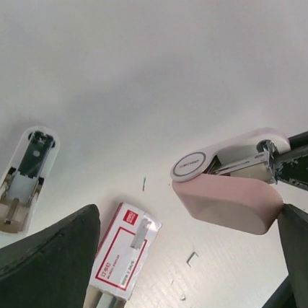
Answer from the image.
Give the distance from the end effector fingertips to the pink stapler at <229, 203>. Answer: 2.0 centimeters.
